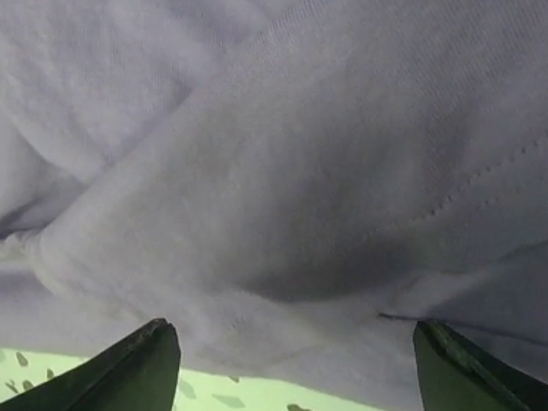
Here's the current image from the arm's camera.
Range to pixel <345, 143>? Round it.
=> 13 centimetres.
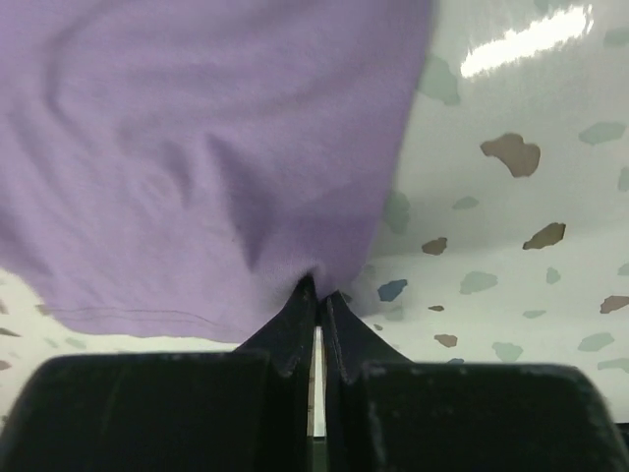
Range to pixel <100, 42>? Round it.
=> 12 centimetres.
